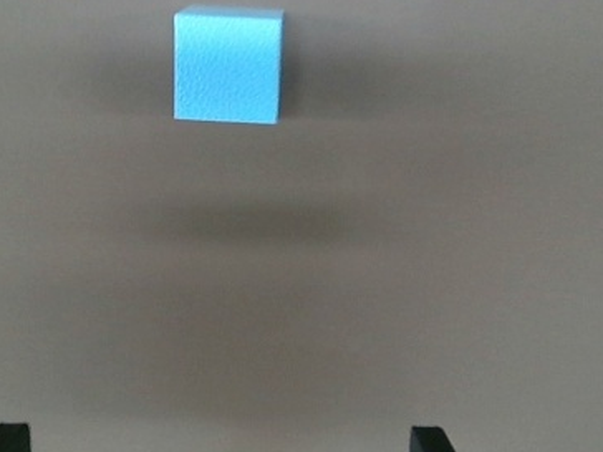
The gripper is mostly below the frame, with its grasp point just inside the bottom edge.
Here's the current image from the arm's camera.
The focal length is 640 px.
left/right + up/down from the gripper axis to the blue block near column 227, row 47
1.1 centimeters left, 12.9 centimeters up.

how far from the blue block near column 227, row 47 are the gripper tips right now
25.2 centimeters.

